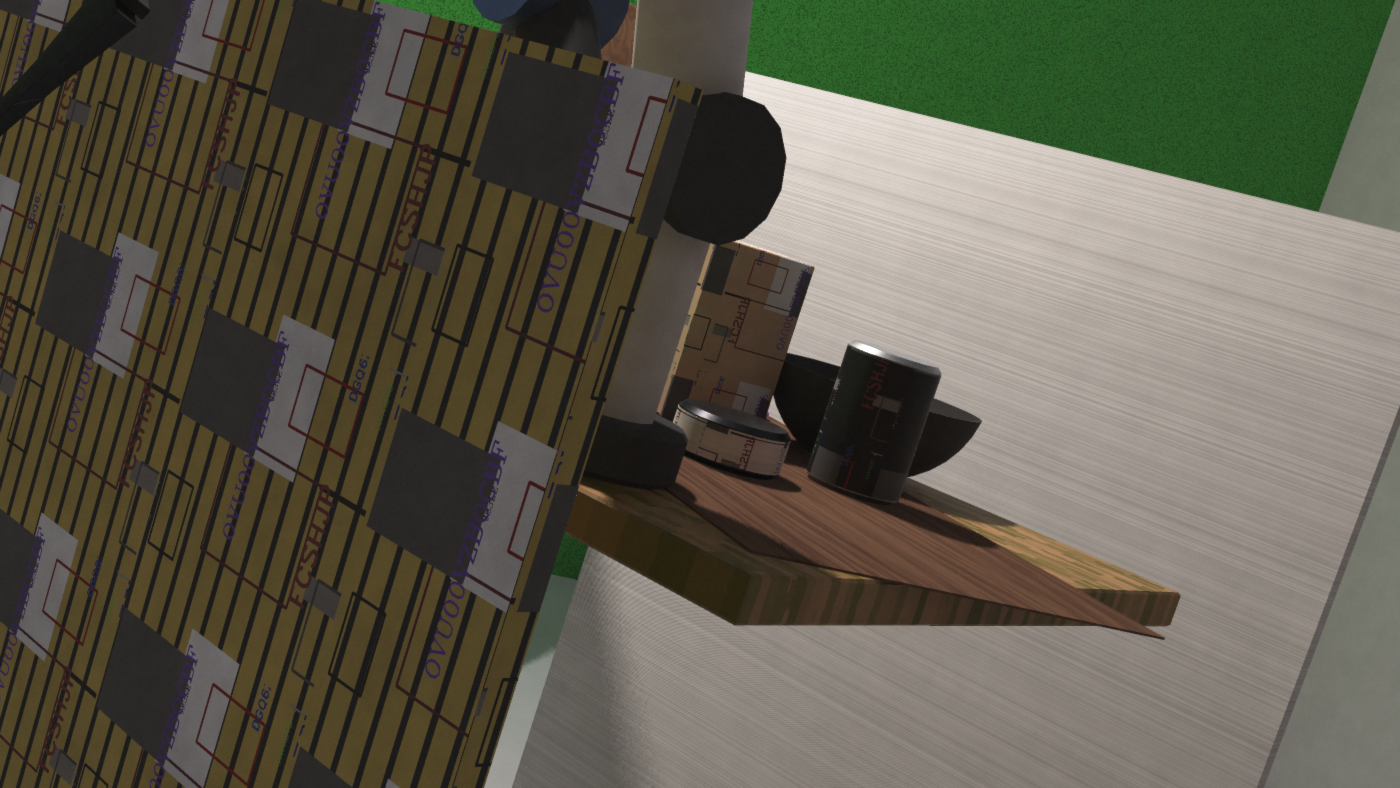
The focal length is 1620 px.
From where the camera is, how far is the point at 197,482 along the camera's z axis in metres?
0.856

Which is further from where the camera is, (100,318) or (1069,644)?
(1069,644)

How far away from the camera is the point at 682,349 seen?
1.296 metres

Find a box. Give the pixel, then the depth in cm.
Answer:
[737, 329], 131.0 cm

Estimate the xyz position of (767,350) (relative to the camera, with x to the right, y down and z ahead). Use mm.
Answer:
(55, -36, 1324)

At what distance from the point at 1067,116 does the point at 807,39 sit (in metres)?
0.793

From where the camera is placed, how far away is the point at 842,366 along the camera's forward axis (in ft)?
4.002

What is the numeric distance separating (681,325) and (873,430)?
257 millimetres

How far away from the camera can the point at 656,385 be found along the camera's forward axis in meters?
0.985

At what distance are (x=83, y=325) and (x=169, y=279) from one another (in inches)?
3.46

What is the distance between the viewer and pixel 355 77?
0.809 meters

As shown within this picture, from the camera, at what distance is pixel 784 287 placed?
1.317 m

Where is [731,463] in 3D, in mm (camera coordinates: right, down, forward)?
(22, 49, 1133)

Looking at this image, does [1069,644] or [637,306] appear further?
[1069,644]

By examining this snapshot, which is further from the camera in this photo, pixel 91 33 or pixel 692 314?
pixel 692 314

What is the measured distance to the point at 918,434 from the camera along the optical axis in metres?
1.213

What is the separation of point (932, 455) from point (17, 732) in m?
0.721

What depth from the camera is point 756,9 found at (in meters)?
4.018
